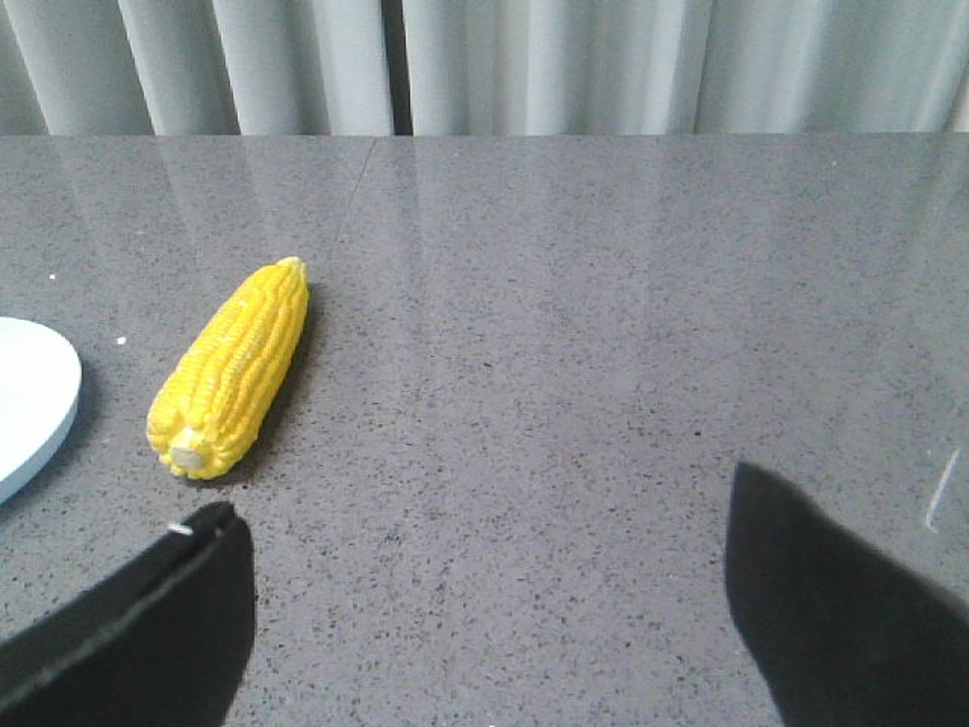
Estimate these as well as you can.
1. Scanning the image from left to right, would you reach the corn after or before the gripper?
Before
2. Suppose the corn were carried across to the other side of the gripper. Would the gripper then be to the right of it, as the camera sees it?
No
